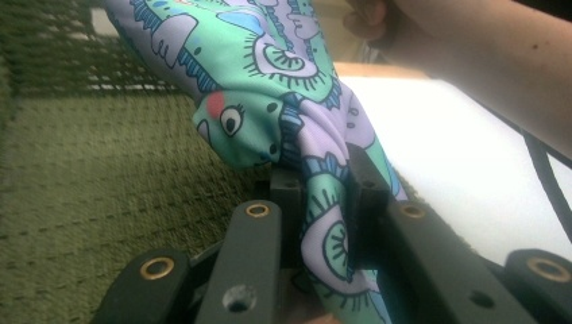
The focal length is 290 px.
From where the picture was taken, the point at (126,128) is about 31.7 centimeters away.
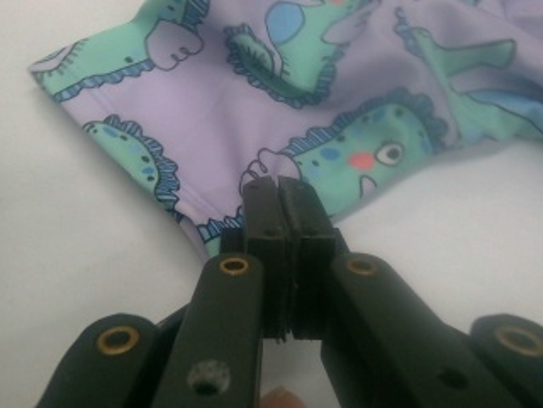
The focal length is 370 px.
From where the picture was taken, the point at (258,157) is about 11.8 centimeters away.
